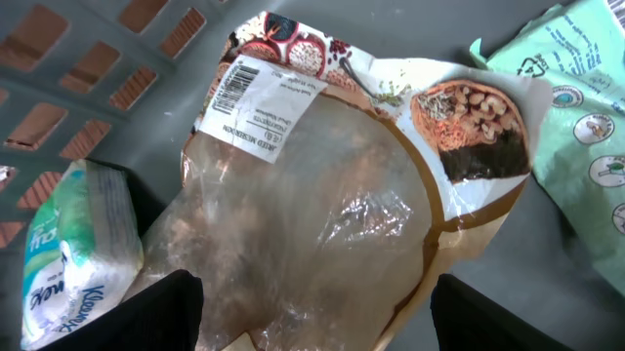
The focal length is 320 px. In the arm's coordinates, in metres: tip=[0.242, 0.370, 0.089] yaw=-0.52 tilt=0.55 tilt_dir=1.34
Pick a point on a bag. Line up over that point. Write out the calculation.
Bag: at (322, 214)
Where the gripper would land: (317, 276)
Offset right in the picture ≈ 0.001 m
Offset up in the picture ≈ 0.022 m
Picture right, in the arm's axes = (cos(yaw), sin(yaw)) = (cos(-0.52), sin(-0.52)) = (0.868, -0.497)
Picture up, in the arm's axes = (-sin(yaw), cos(yaw)) = (0.497, 0.868)
Move = offset right × picture right + offset up × picture up = 0.001 × (0.868, -0.497) + 0.022 × (0.497, 0.868) = (0.012, 0.019) m
Goal = tip + move = (0.242, 0.370) + (0.012, 0.019) = (0.254, 0.389) m
Distance to move = √(0.012² + 0.019²) = 0.022 m
Lined up to begin with (within 0.02 m)? 0.022 ≥ 0.02, so no
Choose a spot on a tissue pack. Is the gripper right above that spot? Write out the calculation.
Tissue pack: at (73, 253)
Where the gripper would land: (317, 276)
Offset right in the picture ≈ -0.095 m
Offset up in the picture ≈ 0.005 m
Picture right, in the arm's axes = (cos(yaw), sin(yaw)) = (cos(-0.52), sin(-0.52)) = (0.868, -0.497)
Picture up, in the arm's axes = (-sin(yaw), cos(yaw)) = (0.497, 0.868)
Move = offset right × picture right + offset up × picture up = -0.095 × (0.868, -0.497) + 0.005 × (0.497, 0.868) = (-0.080, 0.052) m
Goal = tip + move = (0.242, 0.370) + (-0.080, 0.052) = (0.162, 0.422) m
Distance to move = √((-0.080)² + 0.052²) = 0.095 m
Lined up (within 0.02 m)? 0.095 ≥ 0.02, so no
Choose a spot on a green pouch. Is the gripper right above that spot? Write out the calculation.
Green pouch: at (576, 127)
Where the gripper would land: (317, 276)
Offset right in the picture ≈ 0.098 m
Offset up in the picture ≈ 0.056 m
Picture right, in the arm's axes = (cos(yaw), sin(yaw)) = (cos(-0.52), sin(-0.52)) = (0.868, -0.497)
Picture up, in the arm's axes = (-sin(yaw), cos(yaw)) = (0.497, 0.868)
Move = offset right × picture right + offset up × picture up = 0.098 × (0.868, -0.497) + 0.056 × (0.497, 0.868) = (0.113, 0.000) m
Goal = tip + move = (0.242, 0.370) + (0.113, 0.000) = (0.355, 0.370) m
Distance to move = √(0.113² + 0.000²) = 0.113 m
Lined up (within 0.02 m)? 0.113 ≥ 0.02, so no
